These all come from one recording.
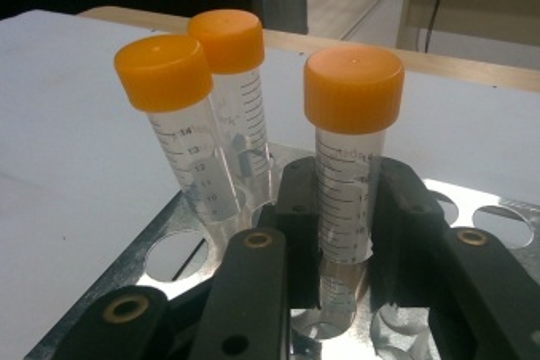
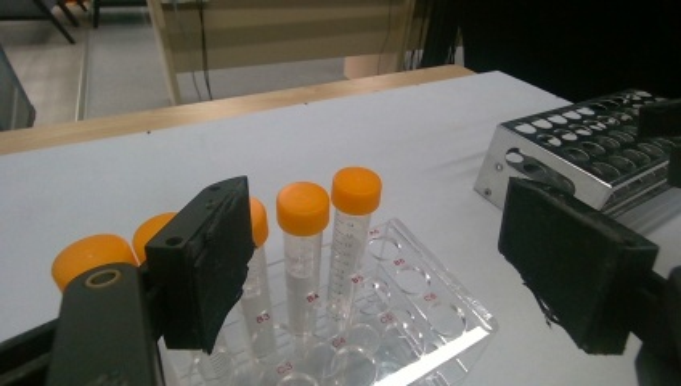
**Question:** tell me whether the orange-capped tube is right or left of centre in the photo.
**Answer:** left

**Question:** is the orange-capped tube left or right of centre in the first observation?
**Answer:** right

